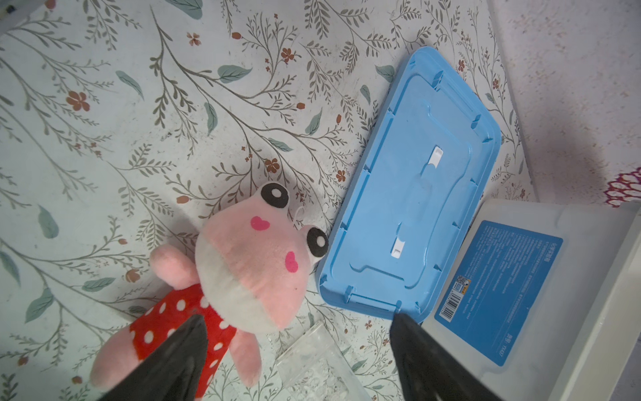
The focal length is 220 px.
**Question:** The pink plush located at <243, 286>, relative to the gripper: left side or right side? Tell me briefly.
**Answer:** Left for the pink plush located at <243, 286>.

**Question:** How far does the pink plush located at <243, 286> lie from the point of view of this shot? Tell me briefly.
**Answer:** Approximately 169 mm.

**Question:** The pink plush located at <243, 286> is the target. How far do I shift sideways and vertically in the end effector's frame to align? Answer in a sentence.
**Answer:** It's 42 mm left and 43 mm down in the gripper's frame.

